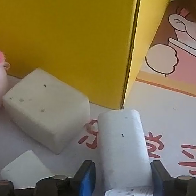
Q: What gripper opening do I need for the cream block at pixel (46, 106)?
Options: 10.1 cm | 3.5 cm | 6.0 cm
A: 6.0 cm
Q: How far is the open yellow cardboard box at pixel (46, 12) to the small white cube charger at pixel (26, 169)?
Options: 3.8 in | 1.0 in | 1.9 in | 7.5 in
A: 3.8 in
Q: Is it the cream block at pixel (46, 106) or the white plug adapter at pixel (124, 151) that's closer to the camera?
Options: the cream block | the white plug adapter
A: the white plug adapter
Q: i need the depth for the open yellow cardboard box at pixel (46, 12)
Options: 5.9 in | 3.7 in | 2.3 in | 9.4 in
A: 5.9 in
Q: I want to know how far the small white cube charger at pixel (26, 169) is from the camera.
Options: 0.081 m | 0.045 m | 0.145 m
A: 0.145 m
